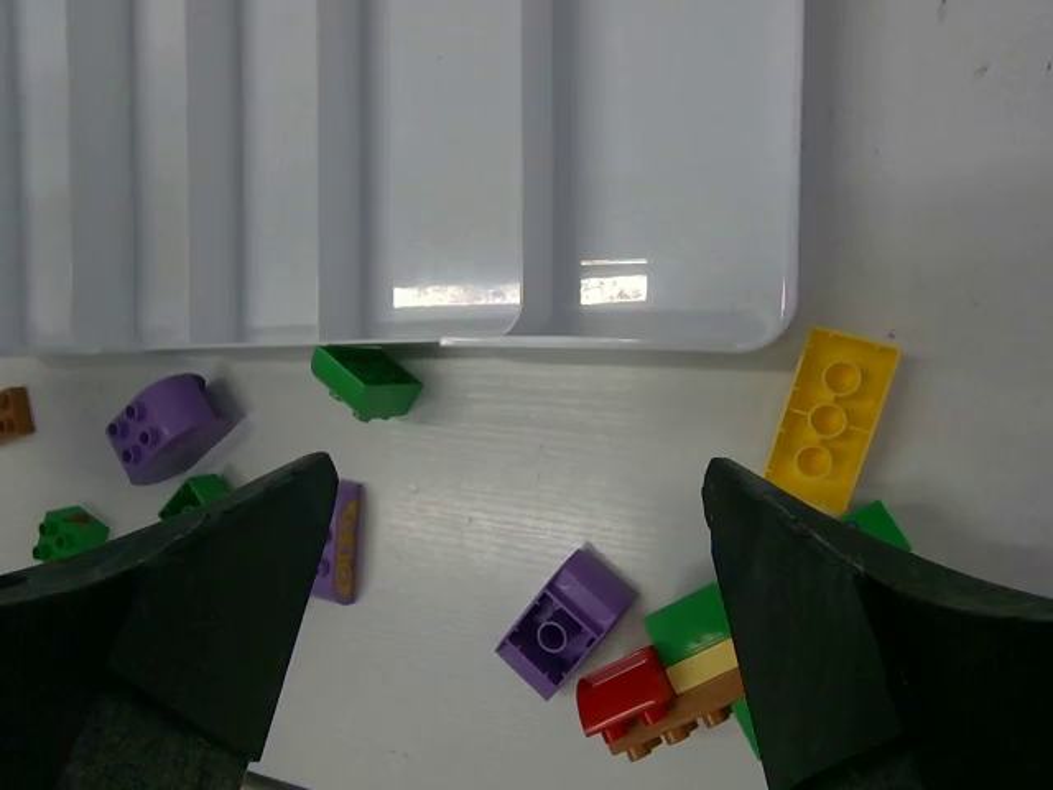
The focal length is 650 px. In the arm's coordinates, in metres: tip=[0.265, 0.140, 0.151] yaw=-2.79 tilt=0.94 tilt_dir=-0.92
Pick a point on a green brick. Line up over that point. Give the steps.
Green brick: pixel (688, 626)
Where the gripper would land: (654, 436)
Offset right in the picture ≈ 0.021 m
Offset up in the picture ≈ -0.068 m
Picture right, in the arm's axes = (cos(yaw), sin(yaw)) = (cos(-2.79), sin(-2.79)) = (-0.939, -0.344)
Picture up, in the arm's axes = (-sin(yaw), cos(yaw)) = (0.344, -0.939)
Move = offset right * picture right + offset up * picture up = 0.021 * (-0.939, -0.344) + (-0.068) * (0.344, -0.939) = (-0.043, 0.057) m
New position = tip + move = (0.265, 0.140) + (-0.043, 0.057) = (0.222, 0.197) m
Length of the move = sqrt((-0.043)^2 + 0.057^2) = 0.071 m
Lined up before the move (within 0.02 m)? 0.071 >= 0.02, so no
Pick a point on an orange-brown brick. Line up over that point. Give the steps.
Orange-brown brick: pixel (17, 418)
Where the gripper would land: (654, 436)
Offset right in the picture ≈ -0.409 m
Offset up in the picture ≈ 0.003 m
Picture right, in the arm's axes = (cos(yaw), sin(yaw)) = (cos(-2.79), sin(-2.79)) = (-0.939, -0.344)
Picture up, in the arm's axes = (-sin(yaw), cos(yaw)) = (0.344, -0.939)
Move = offset right * picture right + offset up * picture up = -0.409 * (-0.939, -0.344) + 0.003 * (0.344, -0.939) = (0.385, 0.138) m
New position = tip + move = (0.265, 0.140) + (0.385, 0.138) = (0.650, 0.278) m
Length of the move = sqrt(0.385^2 + 0.138^2) = 0.409 m
Lined up before the move (within 0.02 m)? 0.409 >= 0.02, so no
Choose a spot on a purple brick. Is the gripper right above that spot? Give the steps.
Purple brick: pixel (583, 599)
Where the gripper would land: (654, 436)
Offset right in the picture ≈ -0.026 m
Offset up in the picture ≈ -0.069 m
Picture right, in the arm's axes = (cos(yaw), sin(yaw)) = (cos(-2.79), sin(-2.79)) = (-0.939, -0.344)
Picture up, in the arm's axes = (-sin(yaw), cos(yaw)) = (0.344, -0.939)
Move = offset right * picture right + offset up * picture up = -0.026 * (-0.939, -0.344) + (-0.069) * (0.344, -0.939) = (0.001, 0.074) m
New position = tip + move = (0.265, 0.140) + (0.001, 0.074) = (0.266, 0.214) m
Length of the move = sqrt(0.001^2 + 0.074^2) = 0.074 m
Lined up (within 0.02 m)? 0.074 >= 0.02, so no
